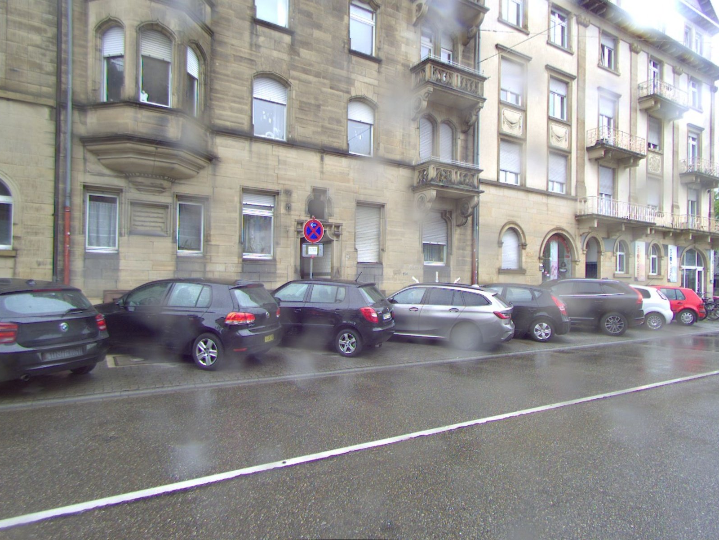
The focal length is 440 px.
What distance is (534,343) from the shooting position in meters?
11.2

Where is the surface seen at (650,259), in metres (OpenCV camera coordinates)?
(18.13, -0.60, 28.03)

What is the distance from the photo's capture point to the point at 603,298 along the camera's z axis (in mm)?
13940

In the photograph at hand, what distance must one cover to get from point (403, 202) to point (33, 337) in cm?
1337

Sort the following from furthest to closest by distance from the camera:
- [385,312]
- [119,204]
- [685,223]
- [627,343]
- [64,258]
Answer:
[685,223], [627,343], [119,204], [64,258], [385,312]

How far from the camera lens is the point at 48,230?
436 inches

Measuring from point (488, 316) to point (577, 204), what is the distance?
626 inches

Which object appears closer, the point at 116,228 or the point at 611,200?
the point at 116,228

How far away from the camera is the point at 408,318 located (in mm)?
10783

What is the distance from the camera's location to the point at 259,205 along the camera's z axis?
14.3m

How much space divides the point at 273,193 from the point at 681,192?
92.6ft

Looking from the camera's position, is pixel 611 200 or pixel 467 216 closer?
pixel 467 216

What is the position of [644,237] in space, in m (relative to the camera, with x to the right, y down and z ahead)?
(17.02, -1.84, 26.89)

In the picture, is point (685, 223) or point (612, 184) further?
point (685, 223)

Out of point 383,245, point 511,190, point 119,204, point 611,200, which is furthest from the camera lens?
point 611,200

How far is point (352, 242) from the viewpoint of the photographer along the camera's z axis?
1589 cm

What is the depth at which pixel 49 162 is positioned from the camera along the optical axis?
437 inches

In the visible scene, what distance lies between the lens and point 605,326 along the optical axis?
13.9 m

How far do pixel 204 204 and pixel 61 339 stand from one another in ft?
26.2

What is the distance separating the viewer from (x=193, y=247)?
13238mm

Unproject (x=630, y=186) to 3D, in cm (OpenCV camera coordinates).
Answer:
(1566, -462, 2603)

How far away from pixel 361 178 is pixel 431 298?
270 inches

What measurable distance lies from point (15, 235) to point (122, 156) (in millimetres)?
3139
